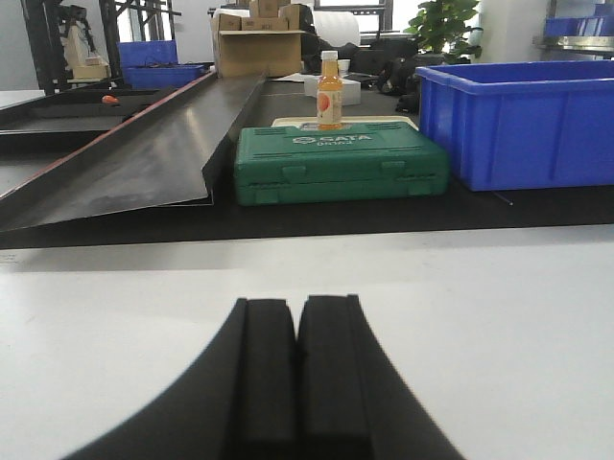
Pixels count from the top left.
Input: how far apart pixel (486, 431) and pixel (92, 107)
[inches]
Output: I'd say 96in.
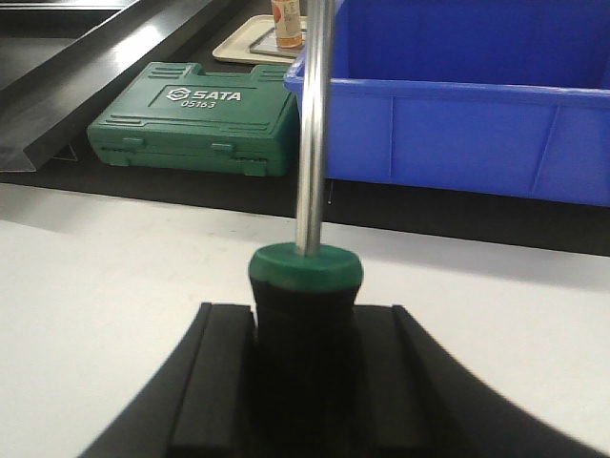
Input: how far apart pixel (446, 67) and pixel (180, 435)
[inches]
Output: I'd say 36in.
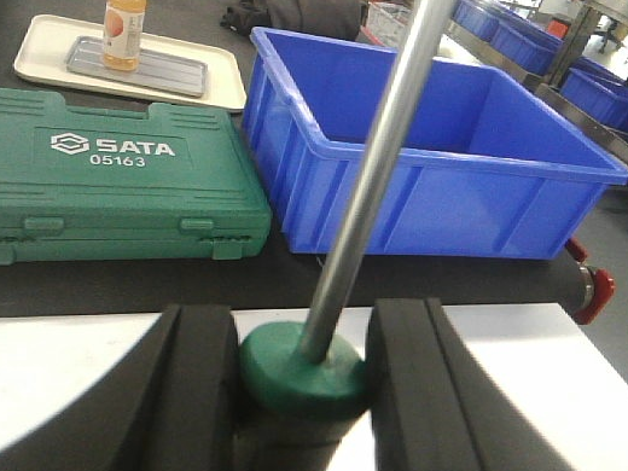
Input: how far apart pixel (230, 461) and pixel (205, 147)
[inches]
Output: I'd say 27in.
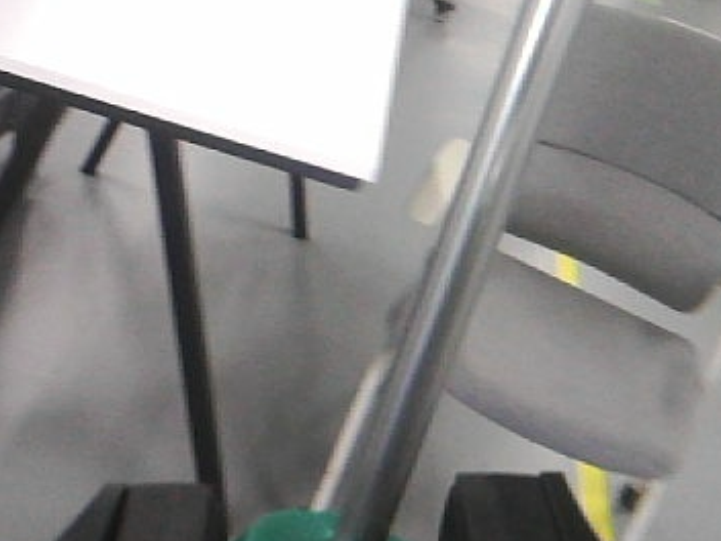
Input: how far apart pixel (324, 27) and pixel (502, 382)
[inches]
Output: I'd say 25in.
